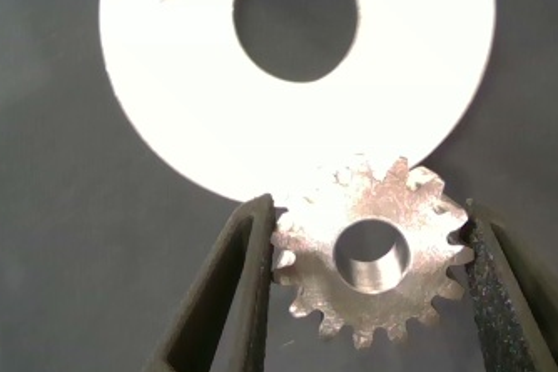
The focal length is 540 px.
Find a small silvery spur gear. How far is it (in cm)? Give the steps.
Position in the image: (373, 287)
Edge pixels: (298, 294), (461, 208)
Size in pixels = sqrt((461 - 298)^2 + (294 - 208)^2) = 184 px
Real size: about 3.8 cm
Distance from the camera = focal length * real size / size in pixels = 540 * 3.8 / 184 = 11.2 cm
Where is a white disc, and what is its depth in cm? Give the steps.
Position in the image: (246, 129)
Edge pixels: (107, 65), (485, 65)
Size in pixels = 485 - 107 = 378 px
Real size: about 13.6 cm
Distance from the camera = focal length * real size / size in pixels = 540 * 13.6 / 378 = 19.4 cm
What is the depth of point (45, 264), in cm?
21.0
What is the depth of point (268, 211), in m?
0.112
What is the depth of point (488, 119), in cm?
20.1
